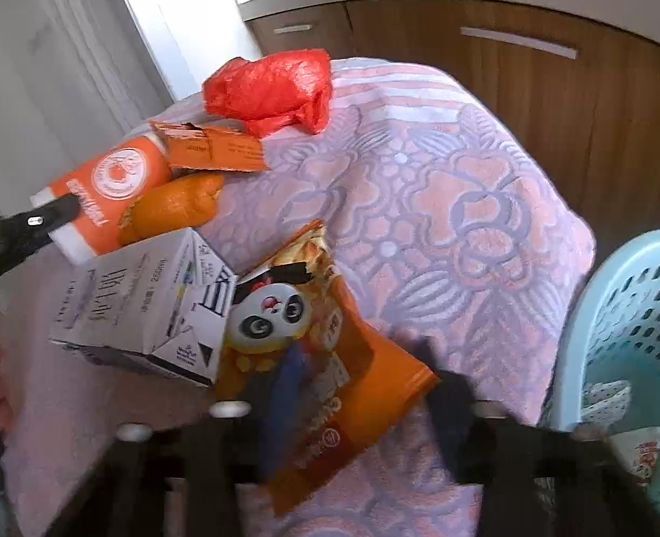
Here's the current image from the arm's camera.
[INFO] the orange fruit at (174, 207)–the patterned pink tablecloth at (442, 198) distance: 163 millimeters.
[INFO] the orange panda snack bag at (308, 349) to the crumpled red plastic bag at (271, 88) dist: 206 millimeters.
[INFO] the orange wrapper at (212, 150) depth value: 202 millimeters.
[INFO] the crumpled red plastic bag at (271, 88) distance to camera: 231 millimeters.
